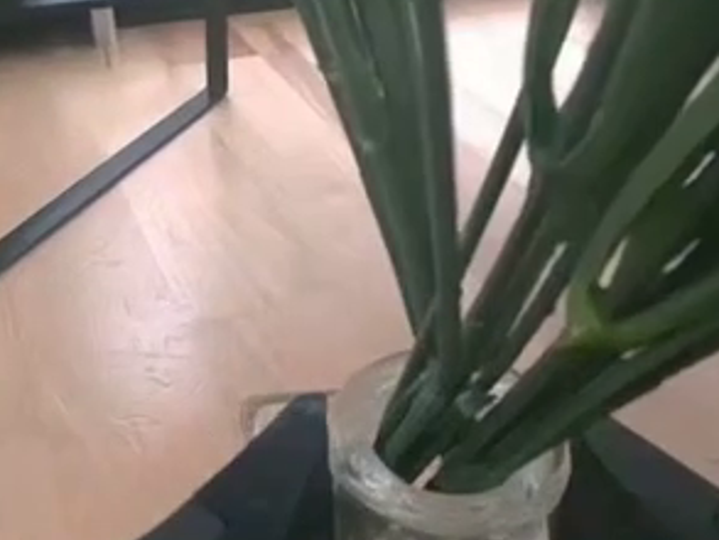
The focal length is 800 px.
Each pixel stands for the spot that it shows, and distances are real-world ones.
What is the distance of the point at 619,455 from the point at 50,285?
0.202 metres

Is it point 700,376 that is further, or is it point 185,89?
point 185,89

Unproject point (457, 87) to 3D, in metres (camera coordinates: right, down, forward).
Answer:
(0.047, -0.087, 0.382)

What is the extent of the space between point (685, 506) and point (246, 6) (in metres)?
0.410

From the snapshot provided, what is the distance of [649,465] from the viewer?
8.3 cm

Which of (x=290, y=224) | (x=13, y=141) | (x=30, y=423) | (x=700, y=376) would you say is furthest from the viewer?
(x=13, y=141)

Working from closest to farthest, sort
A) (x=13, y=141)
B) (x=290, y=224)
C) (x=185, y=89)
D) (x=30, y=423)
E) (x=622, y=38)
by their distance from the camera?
(x=622, y=38), (x=30, y=423), (x=290, y=224), (x=13, y=141), (x=185, y=89)

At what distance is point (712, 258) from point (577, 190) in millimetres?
13

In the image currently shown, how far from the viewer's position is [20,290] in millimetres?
242

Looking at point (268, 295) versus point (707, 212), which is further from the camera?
point (268, 295)

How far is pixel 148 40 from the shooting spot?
1.299ft

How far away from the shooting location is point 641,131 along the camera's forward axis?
6.6 centimetres

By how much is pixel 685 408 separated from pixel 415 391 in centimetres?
15.4

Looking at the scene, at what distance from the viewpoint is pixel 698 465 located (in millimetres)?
203

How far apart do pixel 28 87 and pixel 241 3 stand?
0.134 m

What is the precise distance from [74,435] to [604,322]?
161mm

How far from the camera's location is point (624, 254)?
0.071 m

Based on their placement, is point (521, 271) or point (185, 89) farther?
point (185, 89)

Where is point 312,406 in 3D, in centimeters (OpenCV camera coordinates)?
(-0.6, 1.7, 10.1)

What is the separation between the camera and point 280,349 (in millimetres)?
229

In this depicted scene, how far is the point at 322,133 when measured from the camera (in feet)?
1.094

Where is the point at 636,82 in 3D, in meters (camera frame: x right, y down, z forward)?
(0.022, -0.015, 0.064)

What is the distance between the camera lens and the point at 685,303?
68 mm
